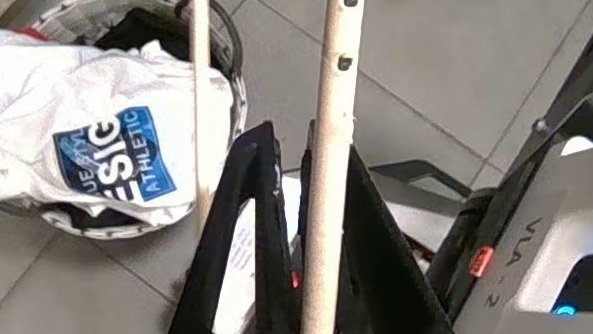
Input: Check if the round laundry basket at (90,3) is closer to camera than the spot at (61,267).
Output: Yes.
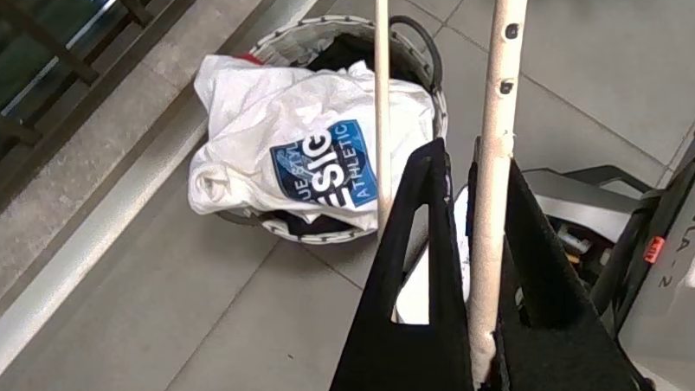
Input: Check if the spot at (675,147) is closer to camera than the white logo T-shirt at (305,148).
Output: No.
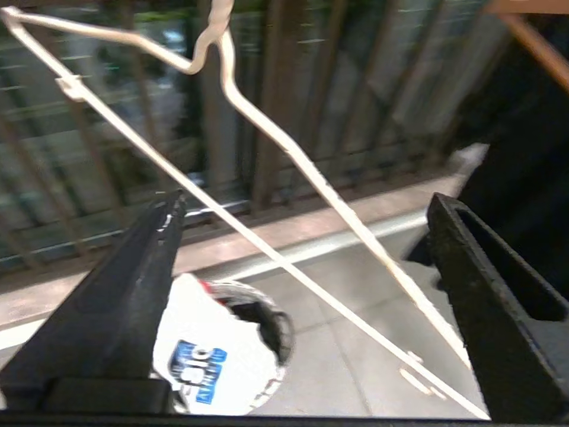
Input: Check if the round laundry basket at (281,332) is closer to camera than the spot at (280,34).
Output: No.
